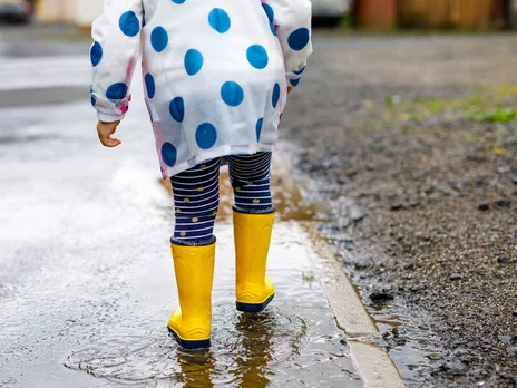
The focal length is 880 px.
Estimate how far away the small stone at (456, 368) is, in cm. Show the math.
Opposite edges: (445, 368), (466, 366)
Actual size ~ 7.1 cm
Size in pixels = sqrt((466 - 445)**2 + (368 - 366)**2) = 21 px
Depth = focal length * actual size / size in pixels = 880 * 7.1 / 21 = 297.5 cm
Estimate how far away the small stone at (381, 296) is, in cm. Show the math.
Opposite edges: (369, 295), (393, 296)
Actual size ~ 10.5 cm
Size in pixels = sqrt((393 - 369)**2 + (296 - 295)**2) = 24 px
Depth = focal length * actual size / size in pixels = 880 * 10.5 / 24 = 385.0 cm
